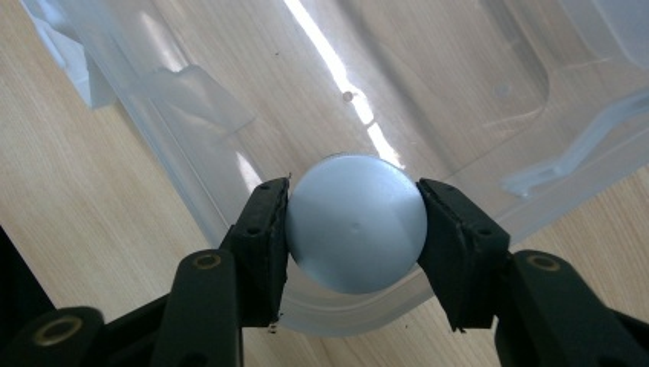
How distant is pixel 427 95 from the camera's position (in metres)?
0.194

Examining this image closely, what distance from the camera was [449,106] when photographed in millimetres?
194

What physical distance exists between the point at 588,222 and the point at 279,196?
198mm

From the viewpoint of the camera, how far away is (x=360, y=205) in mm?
86

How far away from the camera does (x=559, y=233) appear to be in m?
0.195

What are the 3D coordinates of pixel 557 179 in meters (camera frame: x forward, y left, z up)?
(0.101, -0.071, 0.001)

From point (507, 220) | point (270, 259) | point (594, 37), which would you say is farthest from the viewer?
point (594, 37)

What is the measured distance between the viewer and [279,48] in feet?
0.638

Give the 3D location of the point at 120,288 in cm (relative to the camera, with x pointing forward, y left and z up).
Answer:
(20.0, 12.4, -6.4)

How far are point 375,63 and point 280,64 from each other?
0.055m

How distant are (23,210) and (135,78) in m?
0.162

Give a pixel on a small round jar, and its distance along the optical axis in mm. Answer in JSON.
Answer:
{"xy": [354, 224], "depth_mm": 86}

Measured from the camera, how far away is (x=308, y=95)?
0.640 feet

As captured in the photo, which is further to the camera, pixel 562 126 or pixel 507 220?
pixel 562 126

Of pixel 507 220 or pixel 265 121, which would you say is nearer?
pixel 507 220

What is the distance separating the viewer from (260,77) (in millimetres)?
195

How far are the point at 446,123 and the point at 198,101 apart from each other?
0.146 m

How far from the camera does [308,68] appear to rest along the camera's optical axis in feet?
0.638
